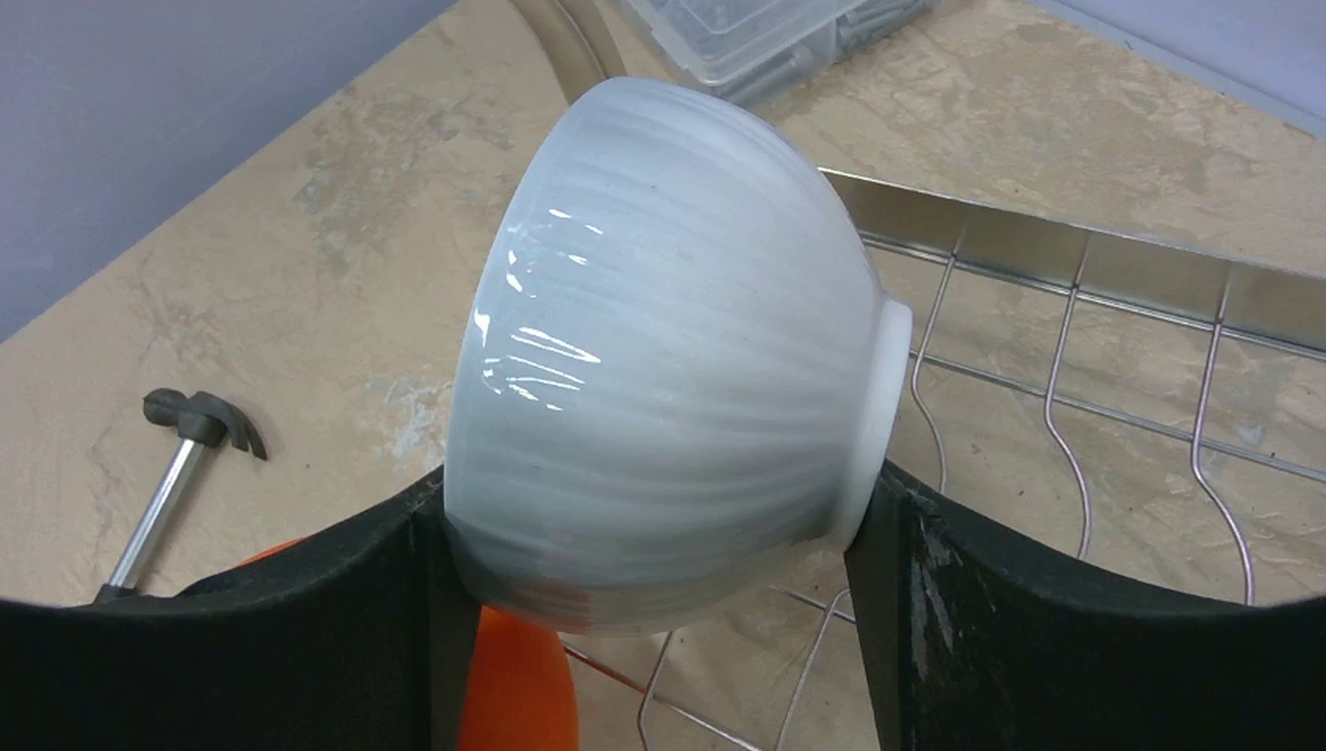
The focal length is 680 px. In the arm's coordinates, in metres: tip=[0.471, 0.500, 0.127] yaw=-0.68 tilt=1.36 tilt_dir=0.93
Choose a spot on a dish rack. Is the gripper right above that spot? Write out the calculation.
Dish rack: pixel (1207, 531)
Where the gripper would land: (668, 455)
Offset right in the image: about 0.156 m
Offset up in the image: about 0.003 m
Image right, in the arm's axes = (cos(yaw), sin(yaw)) = (cos(-0.68), sin(-0.68)) = (0.778, -0.629)
Image up, in the arm's axes = (-sin(yaw), cos(yaw)) = (0.629, 0.778)
Move = offset right * image right + offset up * image up = 0.156 * (0.778, -0.629) + 0.003 * (0.629, 0.778) = (0.123, -0.096) m
Target = tip + move = (0.471, 0.500) + (0.123, -0.096) = (0.594, 0.404) m
Distance to move = sqrt(0.123^2 + (-0.096)^2) = 0.156 m
Lined up (within 0.02 m)? 0.156 >= 0.02, so no
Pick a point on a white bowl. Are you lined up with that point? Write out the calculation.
White bowl: pixel (679, 374)
Where the gripper would land: (668, 455)
Offset right in the image: about 0.014 m
Offset up in the image: about -0.012 m (as if seen from straight overhead; perspective puts the point's pixel above the landing spot)
Image right, in the arm's axes = (cos(yaw), sin(yaw)) = (cos(-0.68), sin(-0.68)) = (0.778, -0.629)
Image up, in the arm's axes = (-sin(yaw), cos(yaw)) = (0.629, 0.778)
Move = offset right * image right + offset up * image up = 0.014 * (0.778, -0.629) + (-0.012) * (0.629, 0.778) = (0.003, -0.018) m
Target = tip + move = (0.471, 0.500) + (0.003, -0.018) = (0.474, 0.482) m
Distance to move = sqrt(0.003^2 + (-0.018)^2) = 0.018 m
Lined up (within 0.02 m)? 0.018 < 0.02, so yes
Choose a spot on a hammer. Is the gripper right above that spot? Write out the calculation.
Hammer: pixel (200, 415)
Where the gripper would land: (668, 455)
Offset right in the image: about -0.232 m
Offset up in the image: about 0.069 m
Image right, in the arm's axes = (cos(yaw), sin(yaw)) = (cos(-0.68), sin(-0.68)) = (0.778, -0.629)
Image up, in the arm's axes = (-sin(yaw), cos(yaw)) = (0.629, 0.778)
Move = offset right * image right + offset up * image up = -0.232 * (0.778, -0.629) + 0.069 * (0.629, 0.778) = (-0.137, 0.200) m
Target = tip + move = (0.471, 0.500) + (-0.137, 0.200) = (0.334, 0.700) m
Distance to move = sqrt((-0.137)^2 + 0.200^2) = 0.242 m
Lined up (within 0.02 m)? 0.242 >= 0.02, so no
